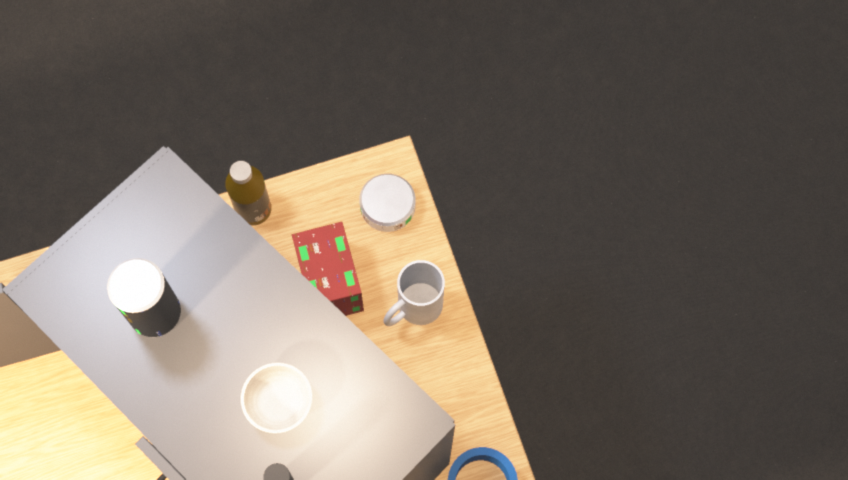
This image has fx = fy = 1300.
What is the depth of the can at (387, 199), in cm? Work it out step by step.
True size: about 9.0 cm
Opposite edges: (387, 173), (387, 231)
Apparent size = 231 - 173 = 58 px
Distance = focal length * true size / apparent size = 1300 * 9.0 / 58 = 201.7 cm
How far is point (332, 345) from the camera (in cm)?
161.0
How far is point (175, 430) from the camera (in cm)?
157.4
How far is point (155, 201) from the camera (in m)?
1.671
